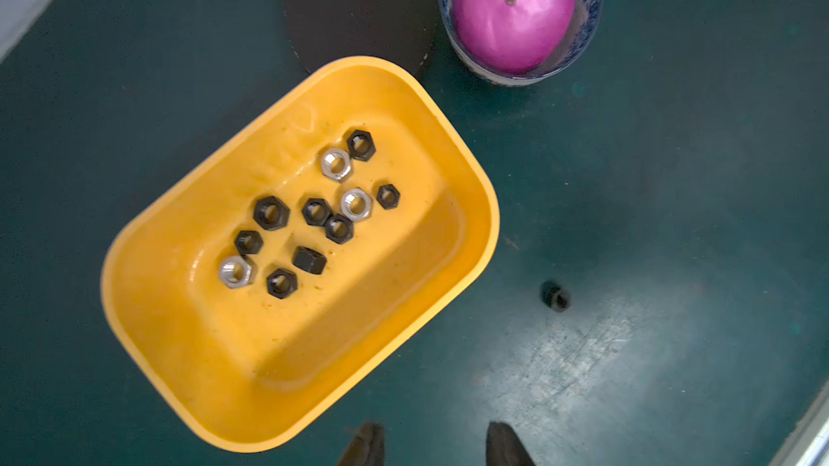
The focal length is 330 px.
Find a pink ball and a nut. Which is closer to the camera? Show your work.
Pink ball: pixel (515, 12), depth ~ 19.8 cm
Nut: pixel (272, 212), depth ~ 26.6 cm
Depths: 19.8 < 26.6
Closer: pink ball
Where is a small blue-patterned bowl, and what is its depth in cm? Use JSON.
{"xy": [583, 26], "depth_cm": 23.4}
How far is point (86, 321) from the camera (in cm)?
26.5
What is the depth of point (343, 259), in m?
0.27
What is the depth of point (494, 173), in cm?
28.0
